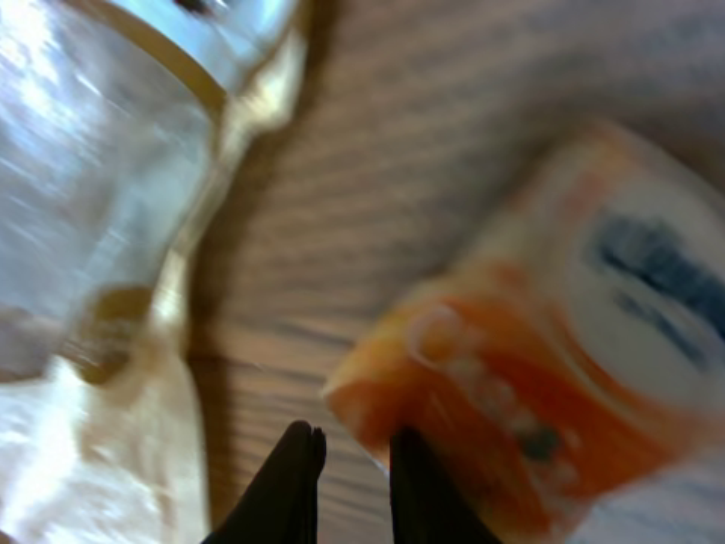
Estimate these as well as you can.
**Question:** What's the range from the camera to the surface at [716, 325]? I need it in millimetres.
**Answer:** 84 millimeters

**Question:** Determine whether the surface at [370, 53] or the surface at [30, 370] is closer to the camera.
**Answer:** the surface at [370, 53]

**Question:** Which is more close to camera, the surface at [547, 253] or the surface at [175, 500]?
**Answer:** the surface at [547, 253]

